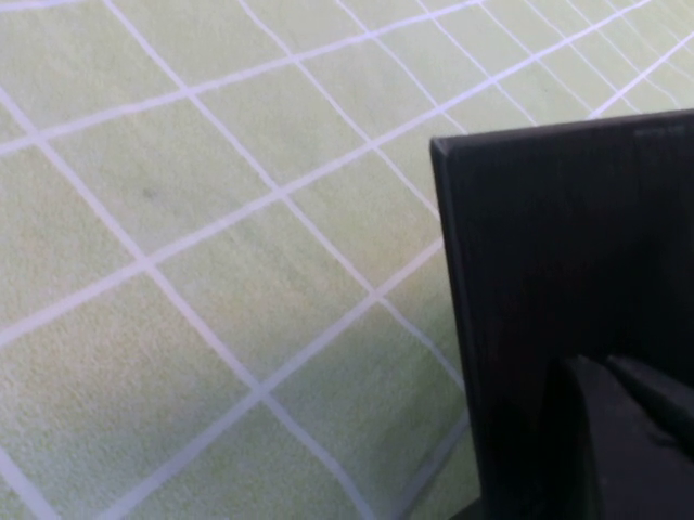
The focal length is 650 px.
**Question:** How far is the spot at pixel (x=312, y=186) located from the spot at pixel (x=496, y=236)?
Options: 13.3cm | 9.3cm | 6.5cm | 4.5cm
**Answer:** 9.3cm

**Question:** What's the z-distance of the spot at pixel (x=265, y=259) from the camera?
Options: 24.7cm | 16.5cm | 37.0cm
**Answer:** 16.5cm

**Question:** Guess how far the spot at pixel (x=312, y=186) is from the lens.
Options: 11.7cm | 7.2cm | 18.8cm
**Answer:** 18.8cm

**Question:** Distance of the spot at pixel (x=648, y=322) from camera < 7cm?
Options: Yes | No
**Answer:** No

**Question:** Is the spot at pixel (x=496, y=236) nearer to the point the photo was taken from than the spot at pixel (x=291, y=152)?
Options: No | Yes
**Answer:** Yes

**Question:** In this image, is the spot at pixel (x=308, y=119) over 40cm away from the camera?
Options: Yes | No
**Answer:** No

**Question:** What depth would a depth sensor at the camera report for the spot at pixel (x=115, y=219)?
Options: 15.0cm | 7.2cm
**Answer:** 15.0cm

